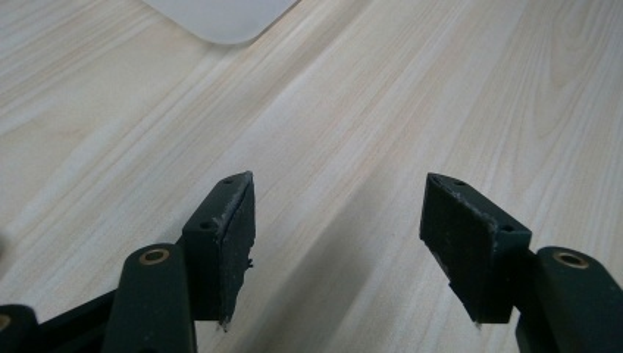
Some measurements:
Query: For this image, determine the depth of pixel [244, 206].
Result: around 3.5 in
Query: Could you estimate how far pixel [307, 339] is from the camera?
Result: around 4.5 in
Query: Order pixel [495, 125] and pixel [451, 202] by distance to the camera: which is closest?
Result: pixel [451, 202]
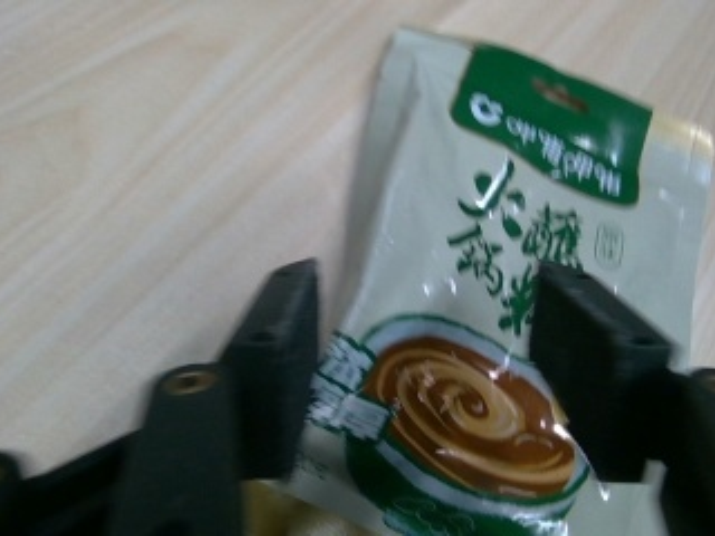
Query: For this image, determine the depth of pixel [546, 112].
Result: around 6.9 in
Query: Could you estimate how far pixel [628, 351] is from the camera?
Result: around 2.7 in
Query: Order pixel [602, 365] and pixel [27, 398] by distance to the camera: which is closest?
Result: pixel [602, 365]
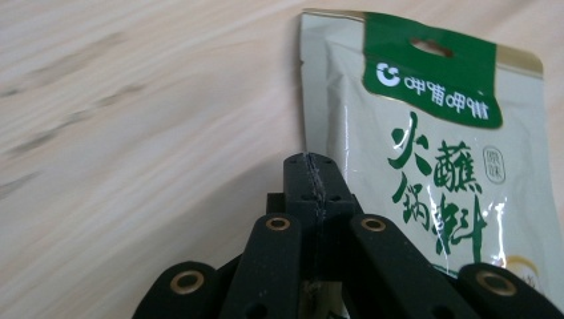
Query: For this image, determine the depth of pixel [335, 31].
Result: around 4.8 in
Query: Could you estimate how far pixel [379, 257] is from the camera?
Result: around 2.4 in
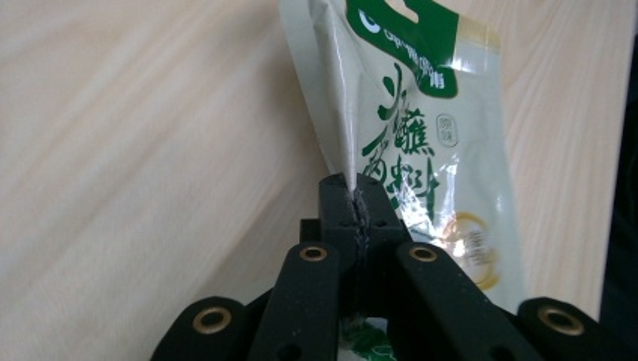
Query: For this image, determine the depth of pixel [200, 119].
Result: around 5.5 in
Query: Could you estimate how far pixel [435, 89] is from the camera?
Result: around 6.3 in
